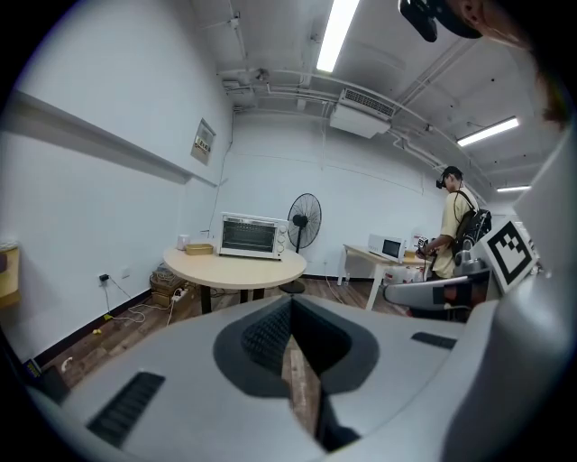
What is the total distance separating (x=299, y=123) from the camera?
2.166 metres

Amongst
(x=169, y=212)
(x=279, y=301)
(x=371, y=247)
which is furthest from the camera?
(x=371, y=247)

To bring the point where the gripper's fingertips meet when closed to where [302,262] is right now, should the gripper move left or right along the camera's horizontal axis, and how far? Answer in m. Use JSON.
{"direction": "right", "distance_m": 0.087}

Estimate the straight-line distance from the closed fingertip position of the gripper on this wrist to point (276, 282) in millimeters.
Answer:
499

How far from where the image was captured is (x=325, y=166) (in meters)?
2.254

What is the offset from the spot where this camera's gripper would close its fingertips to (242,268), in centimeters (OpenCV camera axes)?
(-24.1, 13.7, 53.6)

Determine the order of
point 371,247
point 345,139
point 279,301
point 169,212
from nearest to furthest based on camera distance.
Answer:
point 279,301
point 169,212
point 371,247
point 345,139

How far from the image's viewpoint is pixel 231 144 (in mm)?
2132

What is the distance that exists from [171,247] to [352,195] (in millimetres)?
2598

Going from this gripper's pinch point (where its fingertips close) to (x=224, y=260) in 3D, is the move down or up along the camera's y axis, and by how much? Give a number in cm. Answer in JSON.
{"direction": "down", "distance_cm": 11.5}

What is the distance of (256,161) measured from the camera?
218.3 centimetres

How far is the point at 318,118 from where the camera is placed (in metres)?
2.107

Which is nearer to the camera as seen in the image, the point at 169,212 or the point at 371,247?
the point at 169,212

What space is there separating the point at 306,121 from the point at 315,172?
42.47 inches

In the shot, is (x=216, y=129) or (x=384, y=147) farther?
(x=384, y=147)

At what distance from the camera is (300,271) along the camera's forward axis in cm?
73.3

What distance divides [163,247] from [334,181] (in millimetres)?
2698

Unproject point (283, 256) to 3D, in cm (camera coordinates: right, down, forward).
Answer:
(-3.7, 19.3, 98.1)

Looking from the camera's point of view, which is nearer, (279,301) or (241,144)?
(279,301)

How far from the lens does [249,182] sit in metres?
2.189

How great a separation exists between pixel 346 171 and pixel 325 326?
269.5 cm

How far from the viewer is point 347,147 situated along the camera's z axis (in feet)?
7.378

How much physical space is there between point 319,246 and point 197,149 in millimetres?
2359

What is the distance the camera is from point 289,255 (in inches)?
40.79

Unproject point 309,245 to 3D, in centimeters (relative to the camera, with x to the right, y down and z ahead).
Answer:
(36.3, 26.7, 230.9)

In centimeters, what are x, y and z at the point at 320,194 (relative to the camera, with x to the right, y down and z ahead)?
(55.3, -62.4, 227.4)

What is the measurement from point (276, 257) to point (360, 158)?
257.9cm
